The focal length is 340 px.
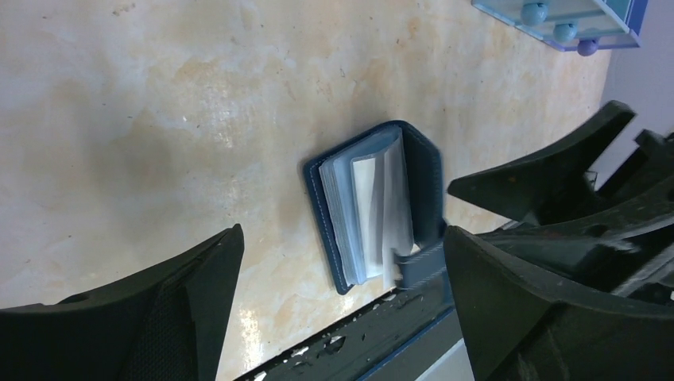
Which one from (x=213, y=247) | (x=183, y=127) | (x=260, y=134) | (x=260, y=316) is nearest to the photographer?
(x=213, y=247)

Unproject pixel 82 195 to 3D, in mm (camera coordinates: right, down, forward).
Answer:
(-105, 2, 137)

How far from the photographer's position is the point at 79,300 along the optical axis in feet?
0.24

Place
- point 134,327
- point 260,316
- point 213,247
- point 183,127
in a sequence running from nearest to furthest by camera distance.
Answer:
point 134,327 → point 213,247 → point 183,127 → point 260,316

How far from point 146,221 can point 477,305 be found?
0.465 feet

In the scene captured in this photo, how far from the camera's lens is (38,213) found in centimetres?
12.9

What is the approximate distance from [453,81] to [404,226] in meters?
0.14

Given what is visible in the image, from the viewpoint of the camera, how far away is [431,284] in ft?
1.11

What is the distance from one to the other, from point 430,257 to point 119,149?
0.15 meters

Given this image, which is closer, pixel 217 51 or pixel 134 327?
pixel 134 327

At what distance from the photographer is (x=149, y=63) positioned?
141 millimetres

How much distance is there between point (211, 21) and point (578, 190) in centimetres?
24.9

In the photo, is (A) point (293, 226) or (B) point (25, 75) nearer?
(B) point (25, 75)

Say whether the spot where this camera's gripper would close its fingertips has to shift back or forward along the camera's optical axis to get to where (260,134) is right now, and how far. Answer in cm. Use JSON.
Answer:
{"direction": "forward", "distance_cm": 3.3}

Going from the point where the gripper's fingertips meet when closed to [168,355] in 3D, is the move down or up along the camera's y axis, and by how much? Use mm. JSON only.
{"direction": "down", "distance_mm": 23}

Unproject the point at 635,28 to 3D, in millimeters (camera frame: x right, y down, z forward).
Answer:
(311, -172, 361)

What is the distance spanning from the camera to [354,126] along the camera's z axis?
22.4 centimetres

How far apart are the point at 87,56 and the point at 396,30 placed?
0.17 metres

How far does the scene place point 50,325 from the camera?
0.171 feet

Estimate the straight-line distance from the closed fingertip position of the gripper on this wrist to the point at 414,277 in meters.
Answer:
0.05

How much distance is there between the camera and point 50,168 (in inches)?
5.04

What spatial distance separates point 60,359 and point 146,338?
2.2 centimetres

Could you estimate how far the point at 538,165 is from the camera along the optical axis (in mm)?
237

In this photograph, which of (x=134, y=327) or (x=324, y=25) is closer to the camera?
(x=134, y=327)

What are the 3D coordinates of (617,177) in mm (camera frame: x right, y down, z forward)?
(175, -8, 216)

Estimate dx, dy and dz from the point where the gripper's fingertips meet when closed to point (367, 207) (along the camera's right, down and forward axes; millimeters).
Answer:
(16, -9, 70)

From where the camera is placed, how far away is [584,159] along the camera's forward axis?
0.23 m
